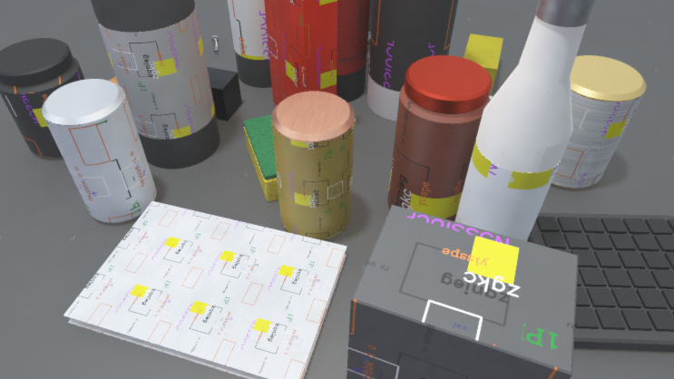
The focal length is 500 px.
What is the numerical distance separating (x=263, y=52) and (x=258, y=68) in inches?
0.93

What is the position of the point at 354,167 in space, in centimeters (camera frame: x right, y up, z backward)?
(1.8, 2.4, -52.9)

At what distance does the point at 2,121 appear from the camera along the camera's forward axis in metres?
0.58

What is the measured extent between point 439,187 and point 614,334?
0.17 meters

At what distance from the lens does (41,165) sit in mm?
526

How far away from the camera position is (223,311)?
387 mm

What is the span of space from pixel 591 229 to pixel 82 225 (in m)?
0.46

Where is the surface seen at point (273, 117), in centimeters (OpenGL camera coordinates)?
(-5.0, 5.6, -38.9)

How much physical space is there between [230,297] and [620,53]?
0.63 meters

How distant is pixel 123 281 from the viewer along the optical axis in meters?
0.41

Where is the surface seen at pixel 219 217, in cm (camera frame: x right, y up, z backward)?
(-10.9, -2.6, -45.9)

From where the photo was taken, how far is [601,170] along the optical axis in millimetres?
495

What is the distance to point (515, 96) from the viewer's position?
332 millimetres

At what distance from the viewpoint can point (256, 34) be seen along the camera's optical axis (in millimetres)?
588

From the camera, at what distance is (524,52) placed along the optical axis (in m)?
0.32

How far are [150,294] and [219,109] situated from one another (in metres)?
0.25

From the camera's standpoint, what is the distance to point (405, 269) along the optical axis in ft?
0.77

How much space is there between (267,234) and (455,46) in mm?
434
